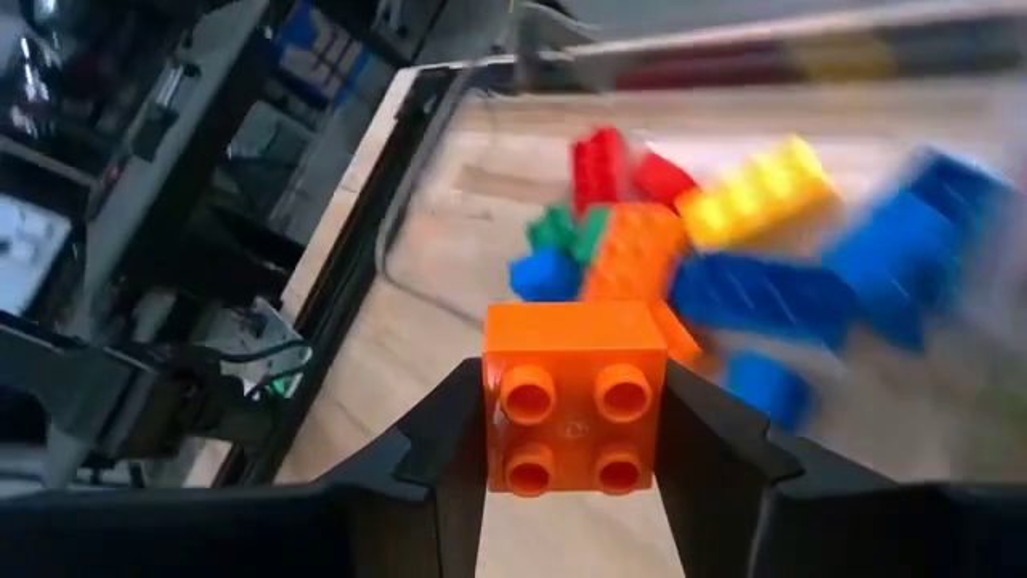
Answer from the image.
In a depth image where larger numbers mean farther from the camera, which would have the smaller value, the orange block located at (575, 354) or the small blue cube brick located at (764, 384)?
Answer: the orange block
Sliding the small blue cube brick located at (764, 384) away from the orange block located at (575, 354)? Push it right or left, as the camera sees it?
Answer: right
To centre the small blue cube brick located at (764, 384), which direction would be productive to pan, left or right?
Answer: right
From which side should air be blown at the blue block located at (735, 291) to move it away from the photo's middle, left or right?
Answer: left
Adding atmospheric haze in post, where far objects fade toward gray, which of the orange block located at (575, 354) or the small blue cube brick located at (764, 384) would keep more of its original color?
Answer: the orange block
